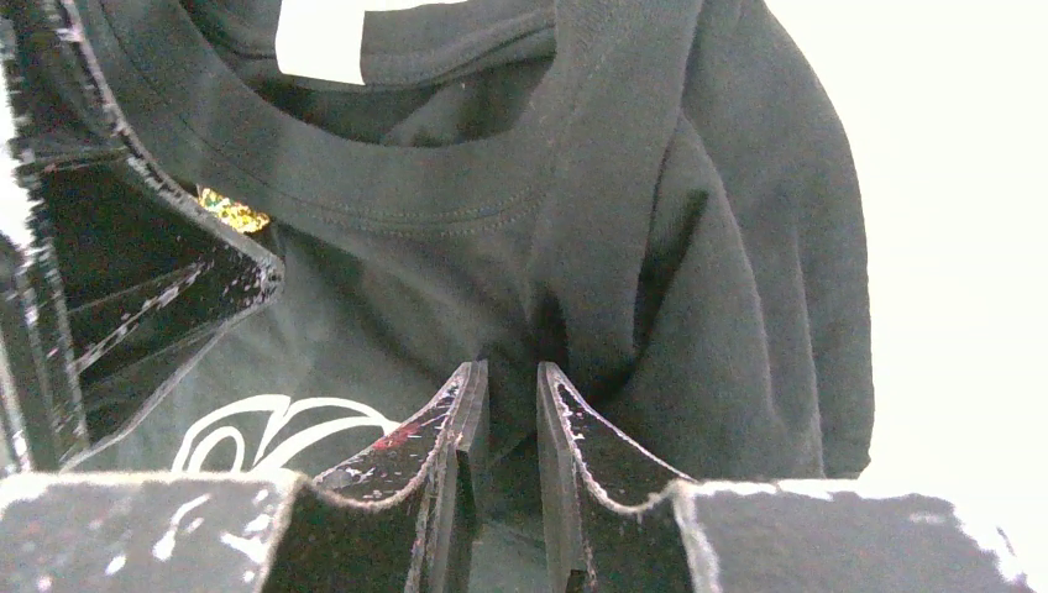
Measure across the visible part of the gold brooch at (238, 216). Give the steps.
Physical size ≈ 2.3 cm
Endpoints: (198, 198), (262, 228)
Size in the image = √((262 - 198)² + (228 - 198)²) = 71 px
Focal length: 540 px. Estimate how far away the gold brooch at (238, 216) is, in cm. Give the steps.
Distance from the camera = focal length · physical size / size in the image = 540 · 2.3 / 71 = 17.5 cm
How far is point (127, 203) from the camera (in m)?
0.11
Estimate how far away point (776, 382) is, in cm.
14.7
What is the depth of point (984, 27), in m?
0.14
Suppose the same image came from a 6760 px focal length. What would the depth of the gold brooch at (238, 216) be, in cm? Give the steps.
Distance from the camera = focal length · physical size / size in the image = 6760 · 2.3 / 71 = 219.0 cm
